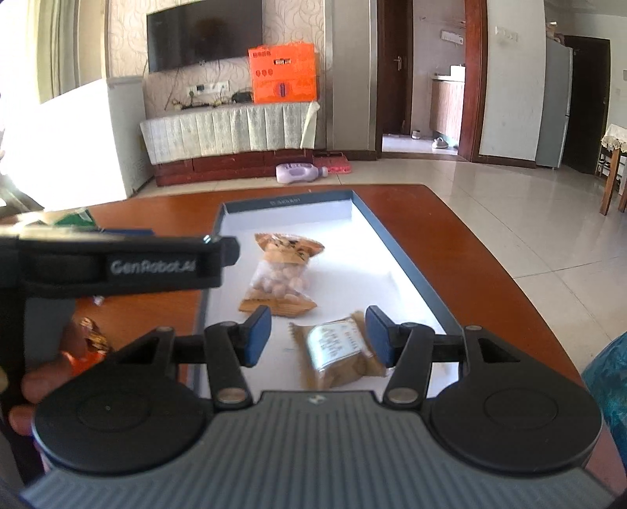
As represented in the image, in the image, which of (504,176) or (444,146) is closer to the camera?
(504,176)

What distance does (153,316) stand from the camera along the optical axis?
0.234 meters

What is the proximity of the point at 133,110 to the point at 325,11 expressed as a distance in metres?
1.554

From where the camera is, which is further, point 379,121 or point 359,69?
point 379,121

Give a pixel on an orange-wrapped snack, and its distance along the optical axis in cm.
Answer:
[92, 345], 18.1 cm

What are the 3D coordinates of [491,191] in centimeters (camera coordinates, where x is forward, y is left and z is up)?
(171.6, -117.4, 33.4)

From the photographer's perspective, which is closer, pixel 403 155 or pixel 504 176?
pixel 504 176

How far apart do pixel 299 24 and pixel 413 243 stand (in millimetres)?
2094

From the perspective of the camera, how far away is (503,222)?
1.336 meters

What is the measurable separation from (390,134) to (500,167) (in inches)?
57.53

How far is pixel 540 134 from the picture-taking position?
216.6 cm

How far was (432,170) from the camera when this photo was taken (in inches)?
80.52

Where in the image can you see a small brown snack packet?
(337, 354)

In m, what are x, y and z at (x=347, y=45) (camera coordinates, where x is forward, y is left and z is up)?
(1.756, -0.196, 1.417)

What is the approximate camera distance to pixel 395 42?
274.4 cm

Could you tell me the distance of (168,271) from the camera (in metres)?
0.110

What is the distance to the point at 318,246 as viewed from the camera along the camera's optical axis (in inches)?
10.29

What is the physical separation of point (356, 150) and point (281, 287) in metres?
2.134

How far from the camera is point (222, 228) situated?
1.092 ft
